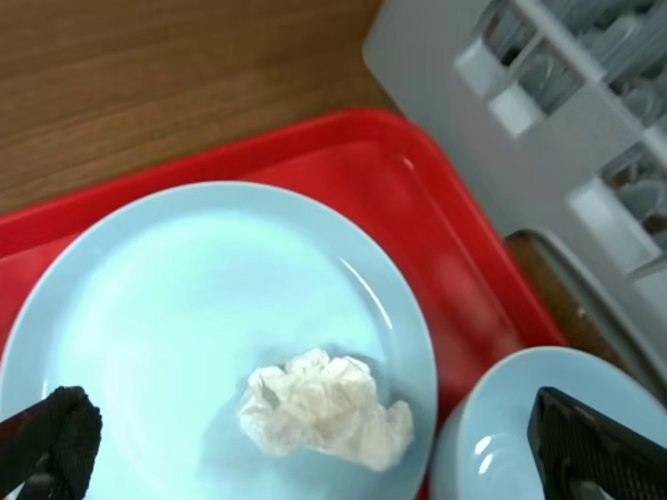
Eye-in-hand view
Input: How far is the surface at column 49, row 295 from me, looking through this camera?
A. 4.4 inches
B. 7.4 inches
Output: B. 7.4 inches
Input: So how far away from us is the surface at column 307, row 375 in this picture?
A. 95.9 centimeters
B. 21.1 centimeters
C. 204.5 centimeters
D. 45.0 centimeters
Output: B. 21.1 centimeters
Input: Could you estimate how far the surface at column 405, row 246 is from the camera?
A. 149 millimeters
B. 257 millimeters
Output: B. 257 millimeters
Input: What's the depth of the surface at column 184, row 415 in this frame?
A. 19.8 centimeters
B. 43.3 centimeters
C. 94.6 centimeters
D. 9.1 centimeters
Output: A. 19.8 centimeters
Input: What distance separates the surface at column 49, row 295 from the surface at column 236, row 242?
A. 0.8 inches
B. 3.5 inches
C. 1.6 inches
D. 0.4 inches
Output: B. 3.5 inches
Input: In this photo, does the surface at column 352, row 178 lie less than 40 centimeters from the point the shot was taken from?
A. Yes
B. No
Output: A. Yes
